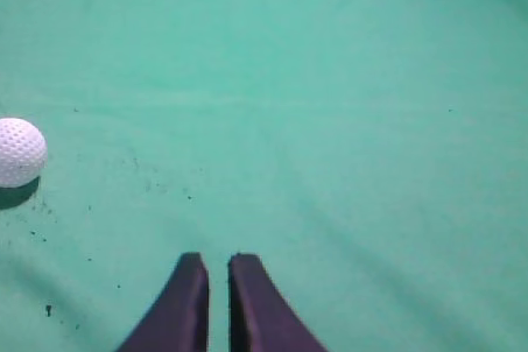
Prompt: Please report the distance between the fingertips and the ball at pixel (9, 152). Round it.
Response: About 22 cm.

